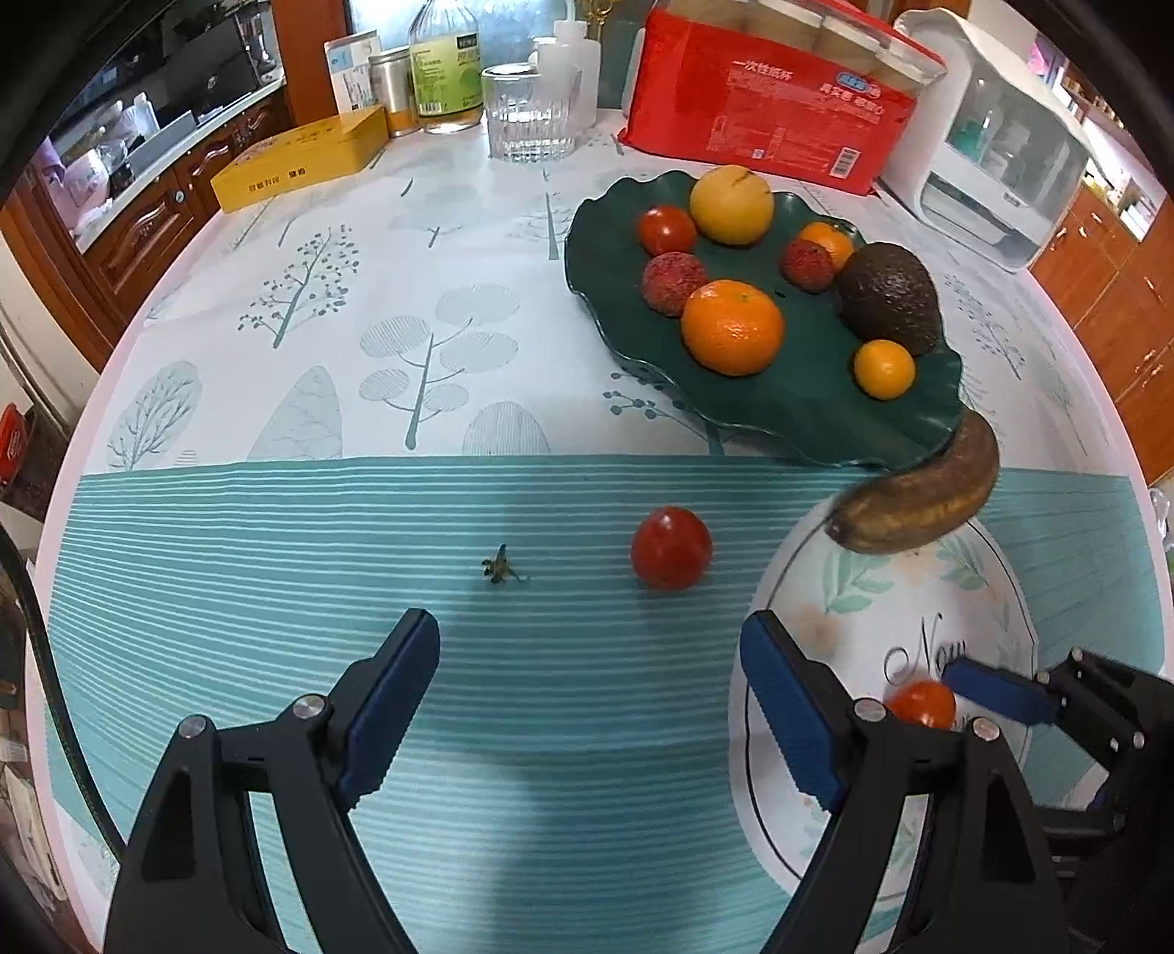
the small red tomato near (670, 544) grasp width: 0.027 m.
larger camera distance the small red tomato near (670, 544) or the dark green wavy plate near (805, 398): The dark green wavy plate.
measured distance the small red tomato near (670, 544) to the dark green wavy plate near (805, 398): 0.112 m.
